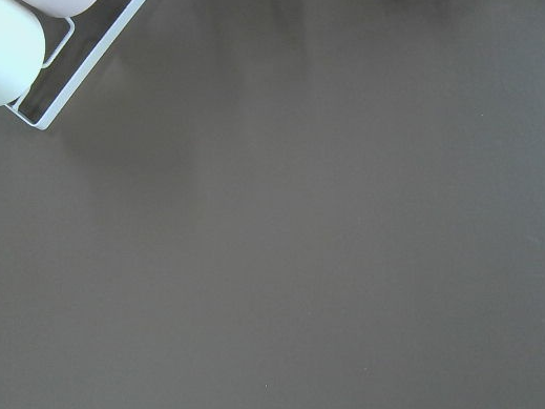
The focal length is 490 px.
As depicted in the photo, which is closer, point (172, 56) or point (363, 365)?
point (363, 365)

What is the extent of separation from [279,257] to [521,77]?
0.230m

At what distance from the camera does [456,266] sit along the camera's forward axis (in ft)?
1.215

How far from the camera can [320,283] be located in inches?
14.70

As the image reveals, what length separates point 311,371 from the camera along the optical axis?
0.367 metres

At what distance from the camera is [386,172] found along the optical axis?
37.8 centimetres

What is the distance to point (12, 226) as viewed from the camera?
1.269 feet

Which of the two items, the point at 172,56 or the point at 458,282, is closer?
the point at 458,282

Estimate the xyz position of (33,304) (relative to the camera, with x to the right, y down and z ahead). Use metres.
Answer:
(-0.190, 0.079, 0.381)

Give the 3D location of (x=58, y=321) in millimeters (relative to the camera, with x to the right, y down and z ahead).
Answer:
(-169, 92, 379)

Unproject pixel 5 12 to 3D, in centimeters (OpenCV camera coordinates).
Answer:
(-16.2, -11.7, 29.2)

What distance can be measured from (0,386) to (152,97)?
259 mm

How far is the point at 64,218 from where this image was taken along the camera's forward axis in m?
0.386

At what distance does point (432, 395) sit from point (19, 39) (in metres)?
0.373

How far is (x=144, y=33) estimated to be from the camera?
39.6cm

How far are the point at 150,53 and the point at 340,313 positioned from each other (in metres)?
0.255

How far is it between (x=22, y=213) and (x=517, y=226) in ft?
1.262

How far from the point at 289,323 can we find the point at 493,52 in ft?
0.855

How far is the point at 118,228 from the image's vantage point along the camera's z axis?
0.383m

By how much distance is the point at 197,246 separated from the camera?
0.379 meters
